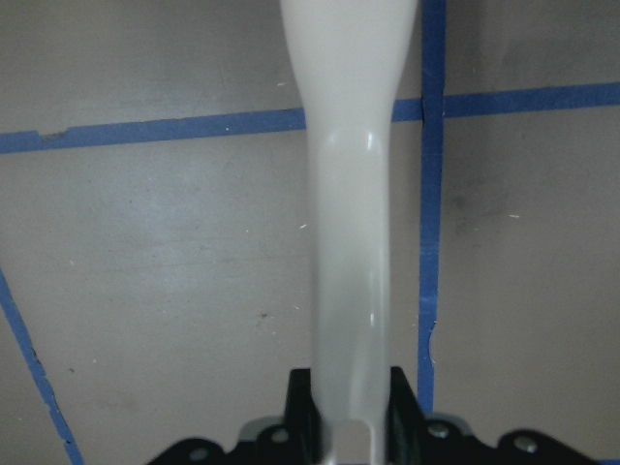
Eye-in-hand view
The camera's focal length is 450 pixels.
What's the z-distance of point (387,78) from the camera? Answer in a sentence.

Looking through the camera, point (387,78) is about 0.113 m away.

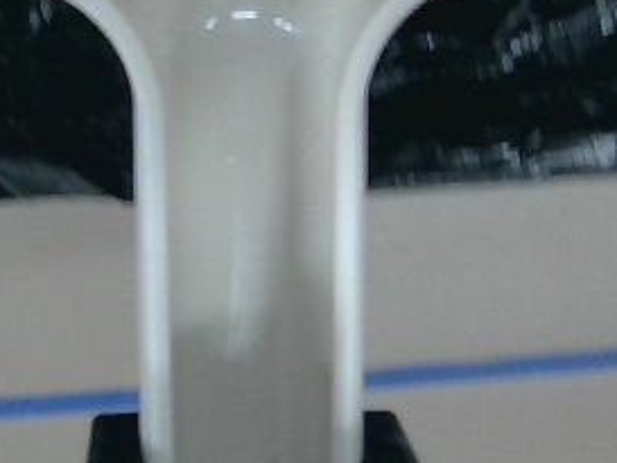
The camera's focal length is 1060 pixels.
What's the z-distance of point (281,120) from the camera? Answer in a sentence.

Looking through the camera, point (281,120) is about 0.145 m away.

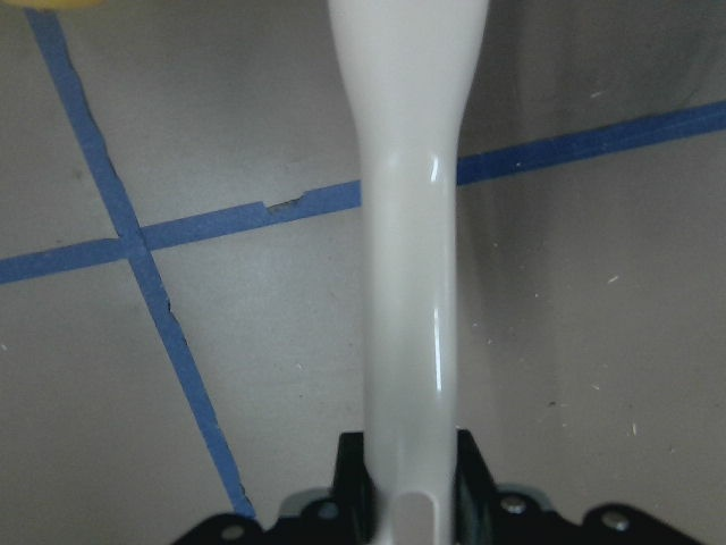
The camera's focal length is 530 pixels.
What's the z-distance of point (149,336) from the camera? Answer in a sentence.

Looking through the camera, point (149,336) is about 0.222 m away.

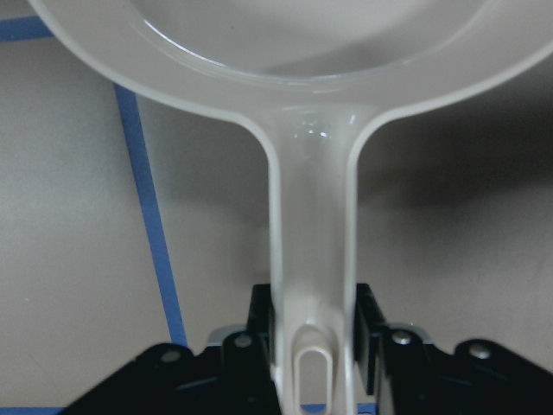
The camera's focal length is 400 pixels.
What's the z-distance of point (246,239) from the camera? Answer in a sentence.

Looking through the camera, point (246,239) is about 0.221 m away.

